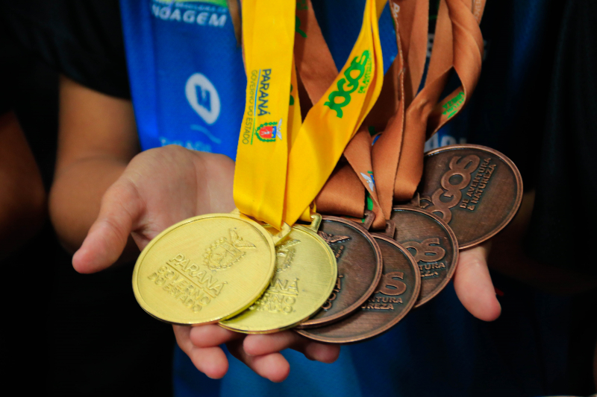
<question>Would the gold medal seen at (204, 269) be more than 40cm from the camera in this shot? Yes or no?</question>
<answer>no</answer>
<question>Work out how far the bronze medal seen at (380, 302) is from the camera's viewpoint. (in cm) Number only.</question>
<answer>21.3</answer>
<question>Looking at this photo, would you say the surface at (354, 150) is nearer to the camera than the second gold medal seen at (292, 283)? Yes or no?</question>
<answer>no</answer>
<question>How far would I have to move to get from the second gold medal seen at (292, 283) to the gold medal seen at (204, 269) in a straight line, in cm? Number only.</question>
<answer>4.3</answer>
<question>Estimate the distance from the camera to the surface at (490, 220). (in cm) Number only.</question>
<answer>24.2</answer>
